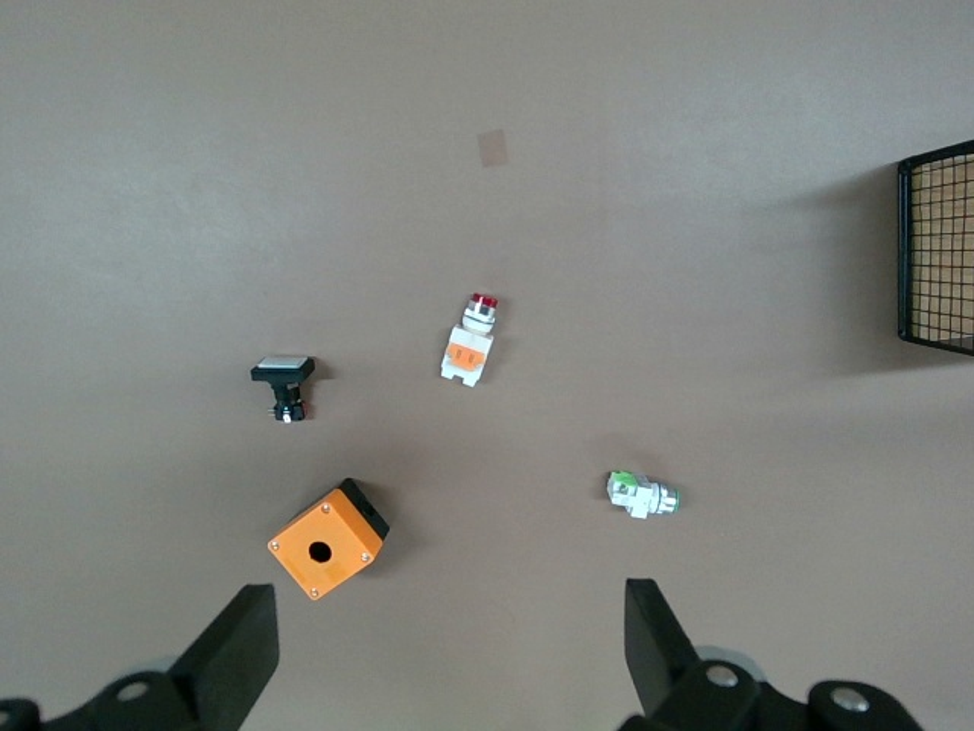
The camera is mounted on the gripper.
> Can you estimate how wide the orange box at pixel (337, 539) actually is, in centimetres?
9.5 centimetres
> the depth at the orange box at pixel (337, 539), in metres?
0.538 metres
